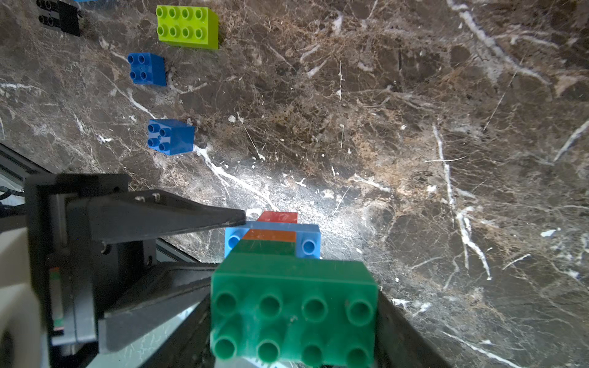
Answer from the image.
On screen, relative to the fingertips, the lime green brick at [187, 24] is higher.
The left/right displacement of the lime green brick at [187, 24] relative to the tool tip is 0.117 m to the left.
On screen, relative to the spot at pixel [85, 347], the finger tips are higher.
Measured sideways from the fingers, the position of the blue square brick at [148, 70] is 0.176 m to the left.
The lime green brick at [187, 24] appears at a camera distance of 0.221 m.
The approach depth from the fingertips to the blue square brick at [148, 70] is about 0.212 m.
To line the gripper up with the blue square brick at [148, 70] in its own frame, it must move 0.090 m up.
